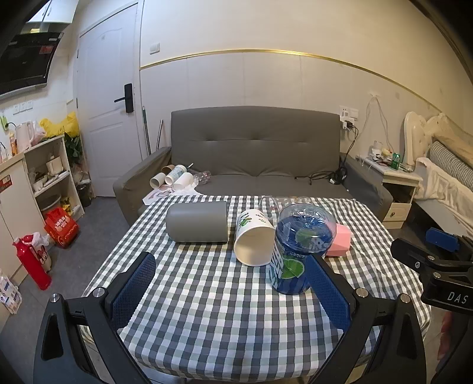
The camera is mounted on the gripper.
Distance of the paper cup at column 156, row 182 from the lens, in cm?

Around 101.8 centimetres.

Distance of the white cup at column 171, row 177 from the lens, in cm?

Around 102.2 centimetres.

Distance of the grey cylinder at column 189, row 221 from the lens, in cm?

Around 28.3 centimetres.

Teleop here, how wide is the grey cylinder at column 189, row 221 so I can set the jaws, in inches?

Maybe 2.6 inches.

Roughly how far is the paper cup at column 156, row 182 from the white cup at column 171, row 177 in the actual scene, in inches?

Estimated: 3.8 inches.

